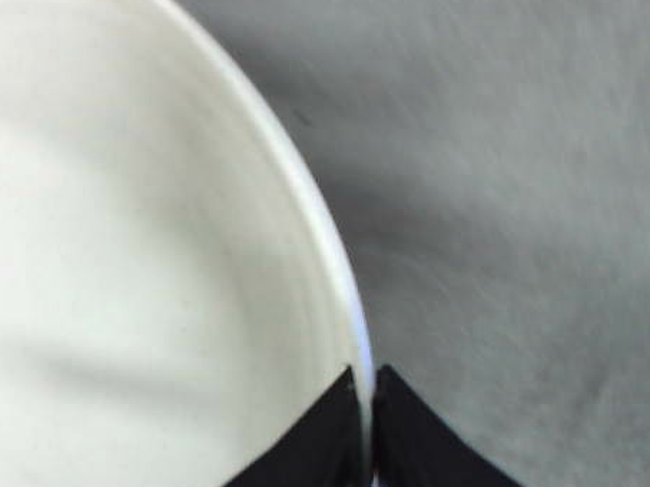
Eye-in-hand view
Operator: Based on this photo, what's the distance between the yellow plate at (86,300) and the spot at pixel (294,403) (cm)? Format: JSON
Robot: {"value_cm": 6.1}
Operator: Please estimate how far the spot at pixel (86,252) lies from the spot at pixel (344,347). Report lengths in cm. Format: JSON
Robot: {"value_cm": 7.6}
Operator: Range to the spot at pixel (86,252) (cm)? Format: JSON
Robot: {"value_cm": 16.4}
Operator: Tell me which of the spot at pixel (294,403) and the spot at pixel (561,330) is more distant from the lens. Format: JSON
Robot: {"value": "spot at pixel (561,330)"}
